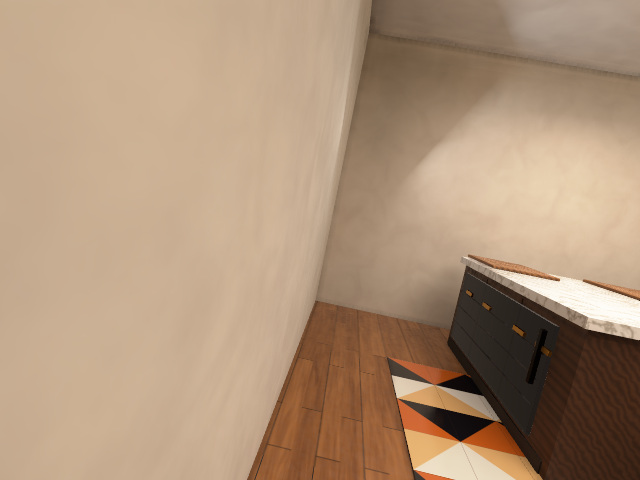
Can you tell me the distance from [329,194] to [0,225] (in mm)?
2811

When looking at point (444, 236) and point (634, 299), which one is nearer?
point (634, 299)

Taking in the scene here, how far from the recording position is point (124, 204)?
0.324 m

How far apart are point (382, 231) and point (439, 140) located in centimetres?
119.3

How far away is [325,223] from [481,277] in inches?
57.62

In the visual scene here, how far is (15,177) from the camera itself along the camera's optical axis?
216 mm

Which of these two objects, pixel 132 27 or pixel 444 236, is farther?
pixel 444 236

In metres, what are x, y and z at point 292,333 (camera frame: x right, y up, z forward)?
(-0.170, -0.577, 2.224)

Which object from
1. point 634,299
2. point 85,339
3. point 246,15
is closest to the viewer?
point 85,339

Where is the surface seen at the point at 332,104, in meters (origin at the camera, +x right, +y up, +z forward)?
(0.064, 0.691, 1.838)

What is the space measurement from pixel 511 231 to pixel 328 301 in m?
2.231

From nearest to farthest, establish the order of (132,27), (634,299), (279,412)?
(132,27) → (279,412) → (634,299)

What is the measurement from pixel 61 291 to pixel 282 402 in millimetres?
2062

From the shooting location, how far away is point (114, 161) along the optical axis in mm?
300

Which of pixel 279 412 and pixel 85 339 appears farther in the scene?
pixel 279 412

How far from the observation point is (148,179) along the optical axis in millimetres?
354

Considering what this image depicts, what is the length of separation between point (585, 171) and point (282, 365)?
3.916 meters

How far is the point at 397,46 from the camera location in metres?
3.965

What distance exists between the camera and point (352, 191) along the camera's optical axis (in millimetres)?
4164

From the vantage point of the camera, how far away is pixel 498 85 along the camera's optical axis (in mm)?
3912

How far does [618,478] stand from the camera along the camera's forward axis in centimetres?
181.7

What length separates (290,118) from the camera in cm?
93.1

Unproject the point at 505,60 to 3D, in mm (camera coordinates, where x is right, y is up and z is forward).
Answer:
(1999, 1935, 3882)
